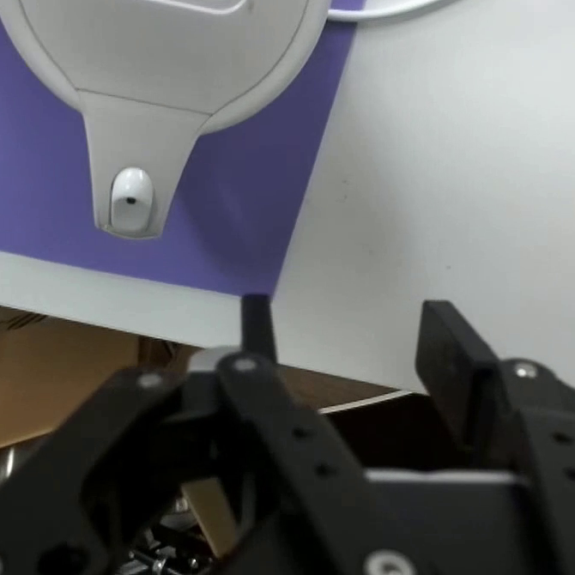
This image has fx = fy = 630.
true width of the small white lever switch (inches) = 0.7
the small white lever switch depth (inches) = 10.2
